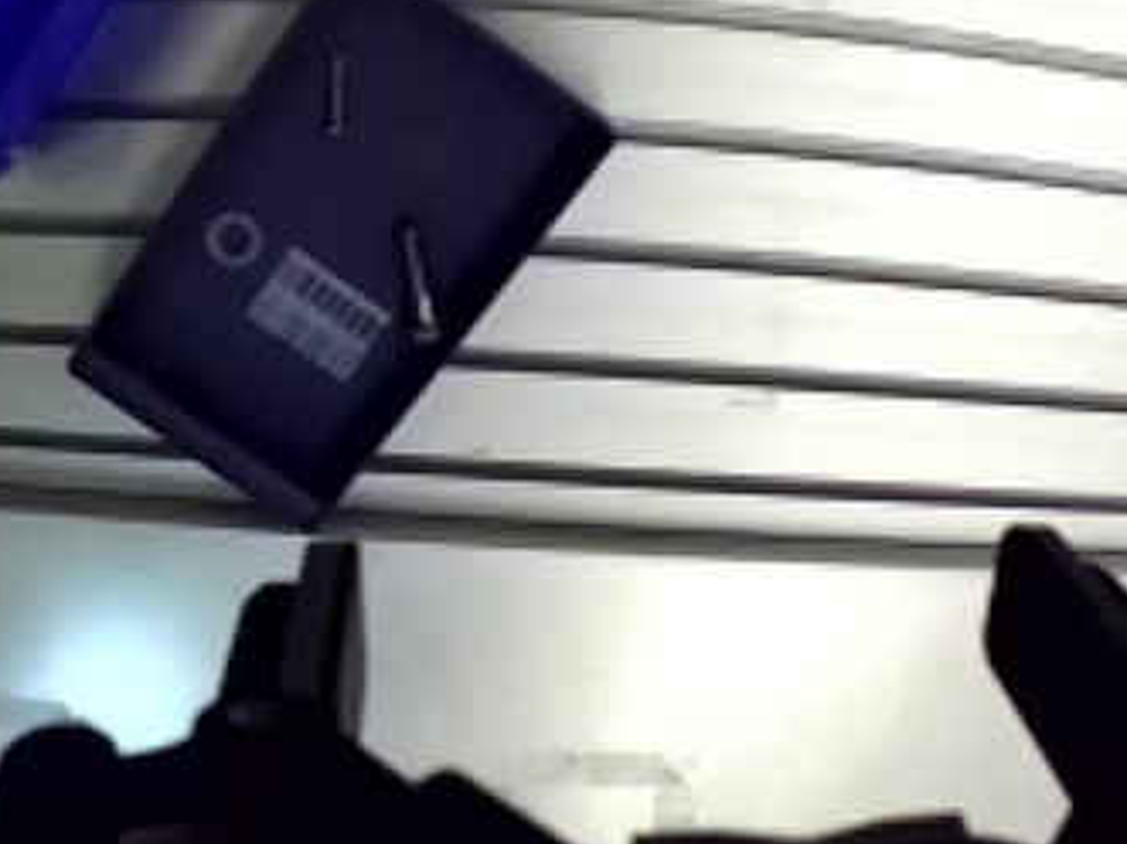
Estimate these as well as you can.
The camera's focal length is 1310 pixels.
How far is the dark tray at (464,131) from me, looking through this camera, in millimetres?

approximately 508 mm

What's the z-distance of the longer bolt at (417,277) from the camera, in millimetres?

approximately 520 mm

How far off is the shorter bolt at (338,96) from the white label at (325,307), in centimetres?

approximately 8.8 cm

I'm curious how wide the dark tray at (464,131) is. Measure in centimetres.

approximately 12.8 cm

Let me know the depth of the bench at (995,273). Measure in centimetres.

approximately 52.4 cm

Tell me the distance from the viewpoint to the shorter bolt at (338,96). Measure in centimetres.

approximately 50.1 cm

